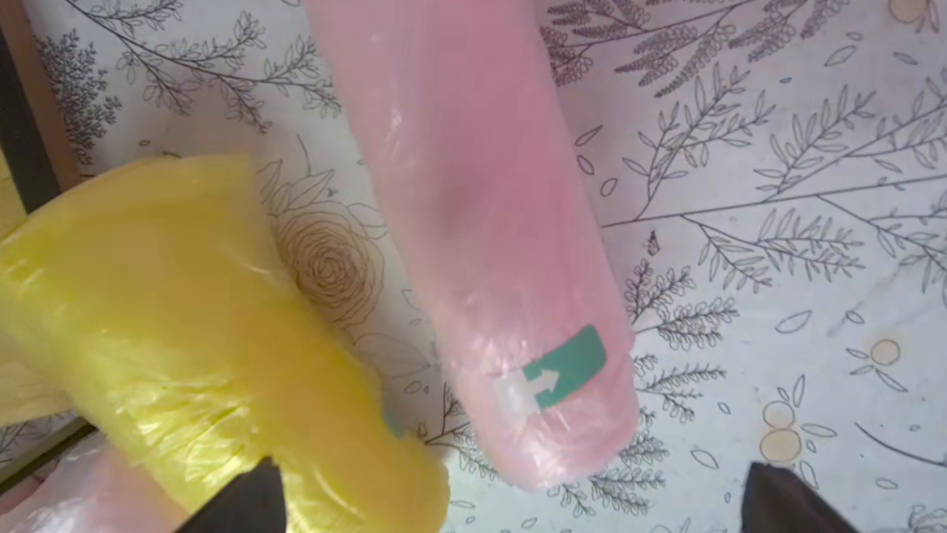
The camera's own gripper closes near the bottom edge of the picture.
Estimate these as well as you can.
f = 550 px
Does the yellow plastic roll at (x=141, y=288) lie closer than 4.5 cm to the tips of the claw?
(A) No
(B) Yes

(A) No

